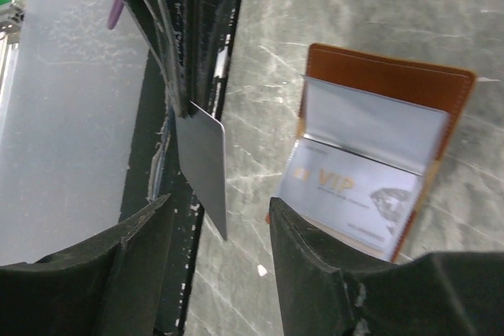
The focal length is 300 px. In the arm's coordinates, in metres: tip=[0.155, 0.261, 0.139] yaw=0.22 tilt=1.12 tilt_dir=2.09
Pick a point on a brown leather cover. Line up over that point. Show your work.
Brown leather cover: at (432, 85)
Where the gripper would land: (303, 209)
Gap right in the picture ≈ 0.097 m
Gap up in the picture ≈ 0.065 m
Picture right, in the arm's axes = (cos(yaw), sin(yaw)) = (cos(0.22), sin(0.22)) = (0.976, 0.218)
Picture up, in the arm's axes = (-sin(yaw), cos(yaw)) = (-0.218, 0.976)
Move = gap right × picture right + gap up × picture up = 0.097 × (0.976, 0.218) + 0.065 × (-0.218, 0.976) = (0.081, 0.085) m
New position = tip + move = (0.155, 0.261) + (0.081, 0.085) = (0.236, 0.346) m
Distance to move = √(0.081² + 0.085²) = 0.117 m
Lined up already (within 0.02 m)? 0.117 ≥ 0.02, so no
